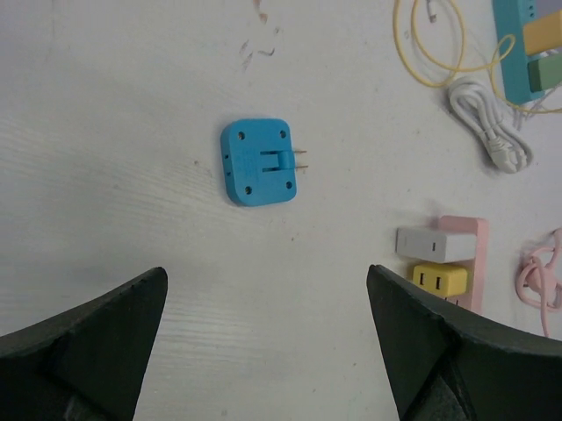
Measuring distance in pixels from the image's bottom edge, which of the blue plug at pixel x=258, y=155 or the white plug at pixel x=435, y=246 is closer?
The white plug.

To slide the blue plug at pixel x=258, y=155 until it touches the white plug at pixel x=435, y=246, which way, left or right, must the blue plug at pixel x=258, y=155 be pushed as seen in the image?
Right.

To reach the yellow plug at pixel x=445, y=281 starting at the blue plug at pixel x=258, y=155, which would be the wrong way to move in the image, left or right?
Left.

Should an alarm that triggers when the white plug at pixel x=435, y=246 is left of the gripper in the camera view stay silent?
Yes.

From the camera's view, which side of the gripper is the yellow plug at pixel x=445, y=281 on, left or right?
Right.

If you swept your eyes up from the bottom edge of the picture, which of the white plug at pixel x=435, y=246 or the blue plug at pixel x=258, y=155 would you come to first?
The white plug.

